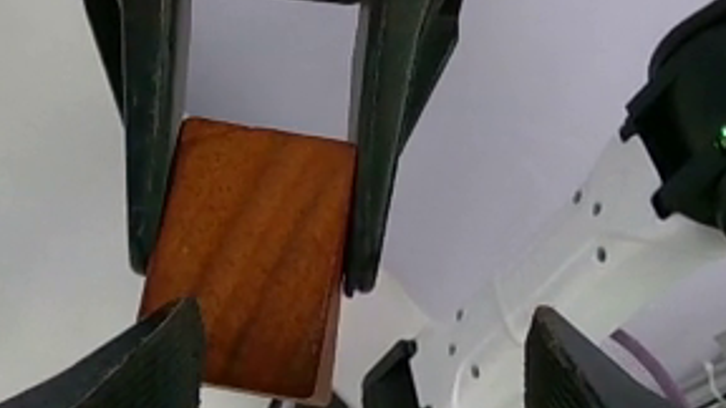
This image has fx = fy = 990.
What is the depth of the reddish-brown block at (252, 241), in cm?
15.8
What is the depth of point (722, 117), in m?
0.398
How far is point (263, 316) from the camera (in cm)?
15.3
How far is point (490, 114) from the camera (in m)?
0.796
